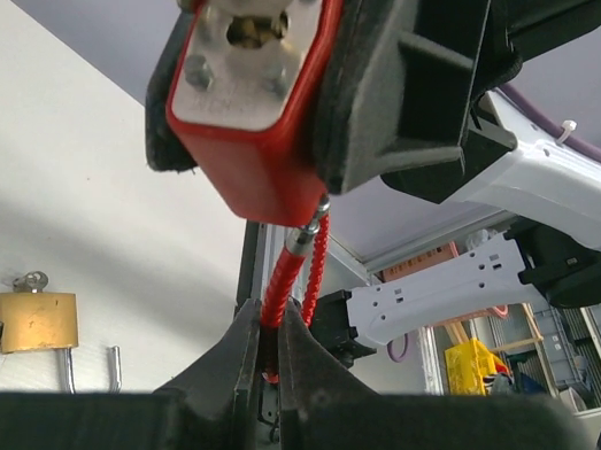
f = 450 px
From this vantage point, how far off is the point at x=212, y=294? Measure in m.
0.574 m.
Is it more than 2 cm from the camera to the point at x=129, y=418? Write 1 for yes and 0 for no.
1
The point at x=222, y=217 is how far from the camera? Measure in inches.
25.9 in.
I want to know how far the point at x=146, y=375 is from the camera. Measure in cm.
44.7 cm.
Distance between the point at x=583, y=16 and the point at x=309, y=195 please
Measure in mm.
203 mm.
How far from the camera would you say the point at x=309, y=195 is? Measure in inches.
2.9 in.
